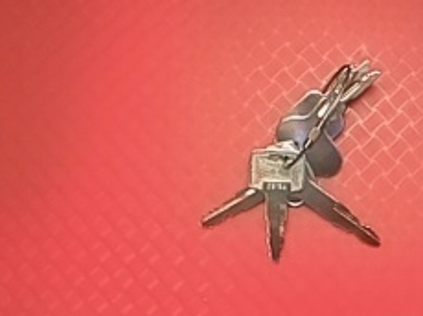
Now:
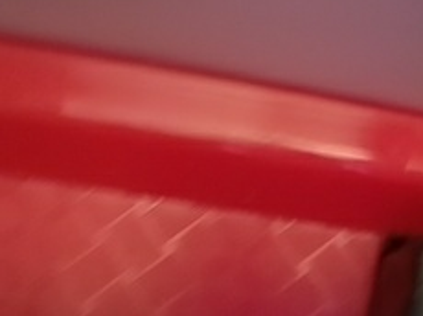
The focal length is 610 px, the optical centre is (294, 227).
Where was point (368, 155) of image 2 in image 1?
out of view
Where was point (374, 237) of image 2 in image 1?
out of view
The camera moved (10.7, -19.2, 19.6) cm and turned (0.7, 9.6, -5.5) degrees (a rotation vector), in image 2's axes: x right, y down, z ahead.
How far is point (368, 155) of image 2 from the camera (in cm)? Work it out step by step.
Same point in image 1: out of view, so can't triangulate
Depth by eye ≈ 9.6 cm
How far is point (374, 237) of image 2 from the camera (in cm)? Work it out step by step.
Same point in image 1: out of view, so can't triangulate
Depth by eye ≈ 11.5 cm
